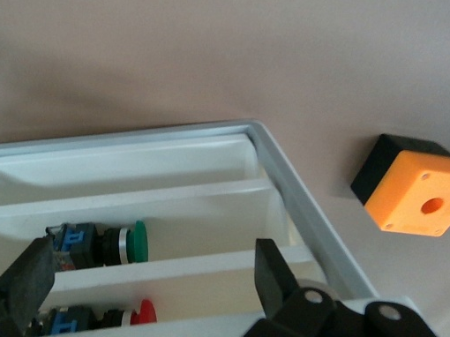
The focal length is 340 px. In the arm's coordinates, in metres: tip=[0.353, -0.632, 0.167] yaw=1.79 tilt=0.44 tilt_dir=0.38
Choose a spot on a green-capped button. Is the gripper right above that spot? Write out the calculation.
Green-capped button: at (136, 241)
Going straight down, the gripper lands at: (149, 101)
Gap right in the image ≈ -0.014 m
Gap up in the image ≈ -0.058 m
Image right, in the arm's axes = (cos(yaw), sin(yaw)) = (cos(1.79), sin(1.79)) = (-0.217, 0.976)
Image up, in the arm's axes = (-sin(yaw), cos(yaw)) = (-0.976, -0.217)
Move = gap right × image right + gap up × image up = -0.014 × (-0.217, 0.976) + (-0.058) × (-0.976, -0.217) = (0.060, -0.001) m
New position = tip + move = (0.353, -0.632) + (0.060, -0.001) = (0.413, -0.633) m
Distance to move = √(0.060² + (-0.001)²) = 0.060 m
Lined up (within 0.02 m)? 0.060 ≥ 0.02, so no
